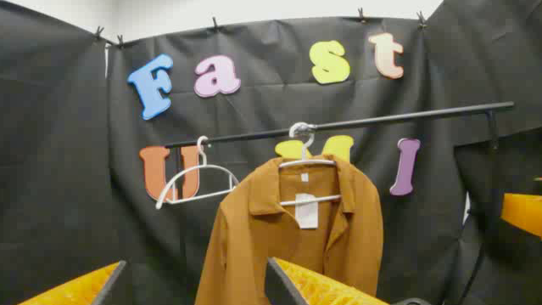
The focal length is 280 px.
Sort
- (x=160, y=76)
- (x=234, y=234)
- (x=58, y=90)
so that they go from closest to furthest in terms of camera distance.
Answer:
(x=234, y=234) < (x=58, y=90) < (x=160, y=76)

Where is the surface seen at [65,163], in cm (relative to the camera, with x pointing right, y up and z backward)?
(-78.2, -5.4, -82.7)

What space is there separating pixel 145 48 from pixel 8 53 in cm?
68.1

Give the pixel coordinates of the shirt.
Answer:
(289, 251)

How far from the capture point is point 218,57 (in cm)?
115.1

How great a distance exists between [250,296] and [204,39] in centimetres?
119.0

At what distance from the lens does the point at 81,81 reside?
0.925 m

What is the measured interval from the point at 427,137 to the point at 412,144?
84mm

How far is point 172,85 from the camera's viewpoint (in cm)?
113.7

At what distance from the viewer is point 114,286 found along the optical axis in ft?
0.328

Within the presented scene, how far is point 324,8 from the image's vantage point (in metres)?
1.257

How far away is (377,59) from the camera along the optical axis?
1153 mm

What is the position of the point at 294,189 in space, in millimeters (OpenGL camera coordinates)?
(52, -89, -571)

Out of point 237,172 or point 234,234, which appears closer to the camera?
point 234,234

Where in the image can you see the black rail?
[343,125]

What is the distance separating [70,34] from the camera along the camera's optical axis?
84.7 cm

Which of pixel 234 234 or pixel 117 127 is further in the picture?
pixel 117 127

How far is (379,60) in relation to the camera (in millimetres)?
1152

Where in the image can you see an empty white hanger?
(198, 182)

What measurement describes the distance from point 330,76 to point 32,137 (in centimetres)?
124.0
